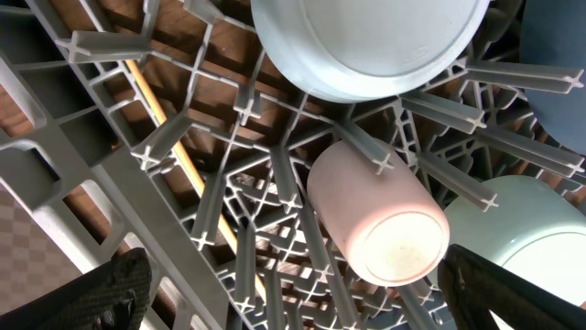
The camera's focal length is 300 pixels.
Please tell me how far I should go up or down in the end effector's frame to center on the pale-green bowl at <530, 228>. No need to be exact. 42 millimetres down
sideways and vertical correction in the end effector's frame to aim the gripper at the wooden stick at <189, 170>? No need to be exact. 76 millimetres left, 26 millimetres down
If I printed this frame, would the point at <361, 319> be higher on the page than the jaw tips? no
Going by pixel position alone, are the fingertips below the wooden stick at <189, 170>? yes
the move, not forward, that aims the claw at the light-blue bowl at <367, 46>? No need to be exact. 34 millimetres right, 64 millimetres up
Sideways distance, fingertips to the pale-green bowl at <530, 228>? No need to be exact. 150 millimetres right
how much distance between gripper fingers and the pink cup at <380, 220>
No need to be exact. around 72 millimetres
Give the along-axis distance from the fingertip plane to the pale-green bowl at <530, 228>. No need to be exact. around 80 millimetres
